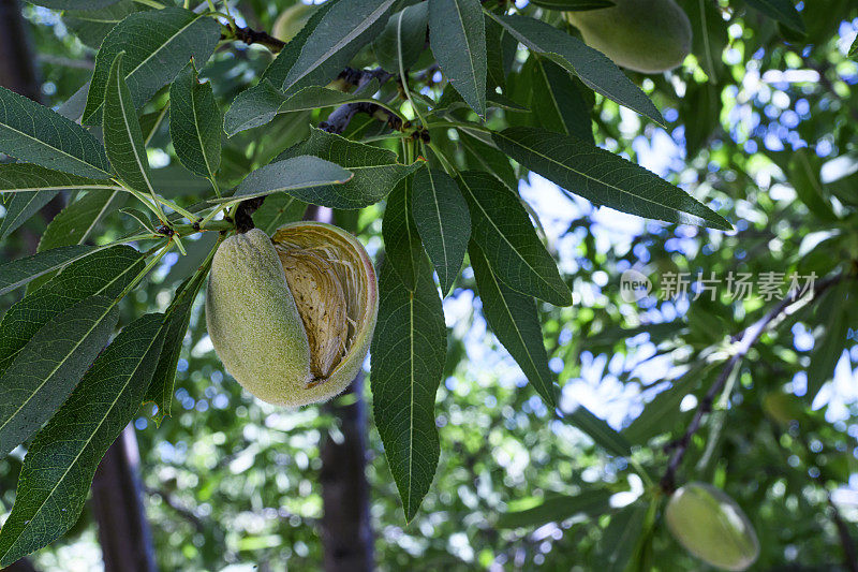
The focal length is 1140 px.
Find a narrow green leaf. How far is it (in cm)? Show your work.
Position in the image: (409, 379)
Edge pixels: (411, 518), (422, 259)
Size in the image = √((422 - 411)² + (518 - 259)²) = 259 px
Physical size ≈ 6.2 cm
Distance = focal length × physical size / size in the image = 1140 × 6.2 / 259 = 27.3 cm
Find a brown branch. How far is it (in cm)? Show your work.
Position in the image: (725, 374)
Edge pixels: (661, 485), (837, 275)
Size in the image = √((837 - 661)² + (485 - 275)²) = 274 px
Physical size ≈ 10.3 cm
Distance = focal length × physical size / size in the image = 1140 × 10.3 / 274 = 42.9 cm
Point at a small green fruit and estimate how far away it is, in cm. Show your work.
Position in the image: (292, 310)
Edge pixels: (287, 405), (296, 222)
Size in the image = √((296 - 287)² + (405 - 222)²) = 183 px
Physical size ≈ 4.0 cm
Distance = focal length × physical size / size in the image = 1140 × 4.0 / 183 = 24.9 cm
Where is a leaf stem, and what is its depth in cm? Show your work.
Position in the image: (145, 270)
Edge pixels: (117, 301), (172, 240)
Size in the image = √((172 - 117)² + (301 - 240)²) = 82 px
Physical size ≈ 1.8 cm
Distance = focal length × physical size / size in the image = 1140 × 1.8 / 82 = 25.0 cm
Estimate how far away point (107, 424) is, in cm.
24.2
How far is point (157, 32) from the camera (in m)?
0.264
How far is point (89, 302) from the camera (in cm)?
24.1
